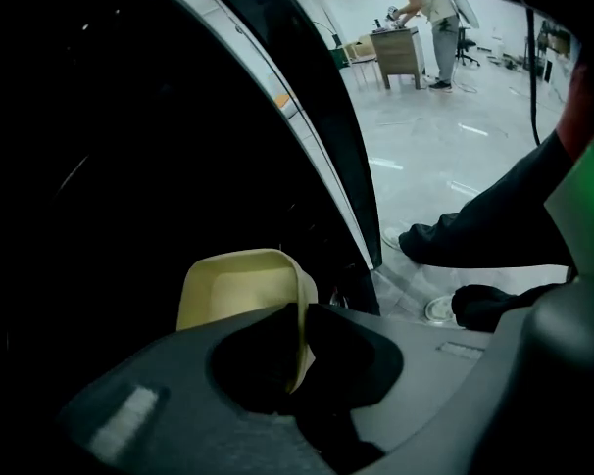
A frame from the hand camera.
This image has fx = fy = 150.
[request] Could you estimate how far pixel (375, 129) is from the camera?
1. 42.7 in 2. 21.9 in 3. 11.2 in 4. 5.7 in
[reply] 1
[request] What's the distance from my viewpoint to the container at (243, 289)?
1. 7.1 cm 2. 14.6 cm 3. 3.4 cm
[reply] 2
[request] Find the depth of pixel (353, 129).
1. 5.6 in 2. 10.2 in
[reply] 1
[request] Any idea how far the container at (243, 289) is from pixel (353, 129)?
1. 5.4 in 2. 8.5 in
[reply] 2
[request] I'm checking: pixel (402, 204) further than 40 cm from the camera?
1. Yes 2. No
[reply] 1
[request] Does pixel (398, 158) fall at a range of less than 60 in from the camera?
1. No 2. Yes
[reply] 2
